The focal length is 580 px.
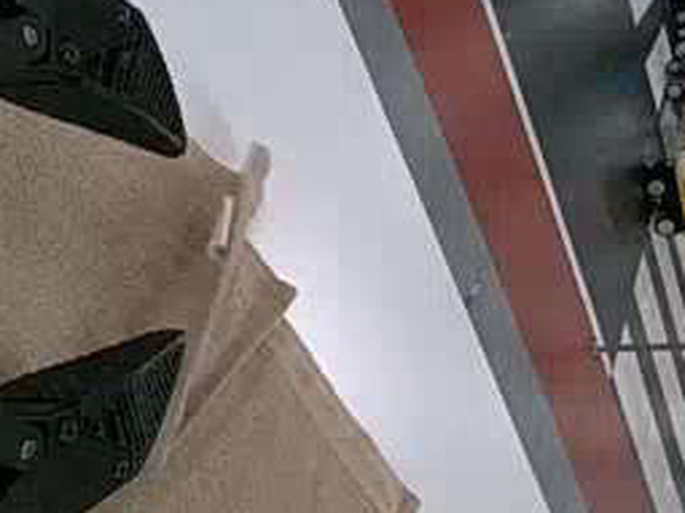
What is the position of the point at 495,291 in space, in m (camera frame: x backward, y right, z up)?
(-2.633, 0.706, -0.160)

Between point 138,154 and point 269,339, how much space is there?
13.3 cm

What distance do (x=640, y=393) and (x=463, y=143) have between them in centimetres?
257.7

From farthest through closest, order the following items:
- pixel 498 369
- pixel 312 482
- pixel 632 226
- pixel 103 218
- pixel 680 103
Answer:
pixel 680 103 → pixel 632 226 → pixel 498 369 → pixel 312 482 → pixel 103 218

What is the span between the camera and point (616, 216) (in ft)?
13.241

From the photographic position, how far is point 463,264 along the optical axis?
8.005 ft

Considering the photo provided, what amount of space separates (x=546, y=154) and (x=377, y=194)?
2.935 m

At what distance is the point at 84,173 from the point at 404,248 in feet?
0.922

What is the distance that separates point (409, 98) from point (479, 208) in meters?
0.615

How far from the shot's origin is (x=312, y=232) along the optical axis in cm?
41.8

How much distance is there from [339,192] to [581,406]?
317.5 centimetres

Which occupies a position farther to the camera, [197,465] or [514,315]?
[514,315]

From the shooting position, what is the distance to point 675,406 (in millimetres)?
4666

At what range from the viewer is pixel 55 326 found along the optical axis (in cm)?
26.9

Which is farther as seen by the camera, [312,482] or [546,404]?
[546,404]

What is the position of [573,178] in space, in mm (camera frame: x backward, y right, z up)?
(-3441, 1415, 477)

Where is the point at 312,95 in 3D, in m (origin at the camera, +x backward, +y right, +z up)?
(-0.435, -0.021, 0.121)

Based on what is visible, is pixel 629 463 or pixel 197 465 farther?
pixel 629 463

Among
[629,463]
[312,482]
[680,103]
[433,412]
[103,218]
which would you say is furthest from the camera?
[680,103]

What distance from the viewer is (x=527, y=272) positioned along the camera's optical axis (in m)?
2.874

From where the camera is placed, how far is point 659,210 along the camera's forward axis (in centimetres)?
491.9

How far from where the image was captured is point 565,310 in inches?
123.86

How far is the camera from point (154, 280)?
1.008 feet
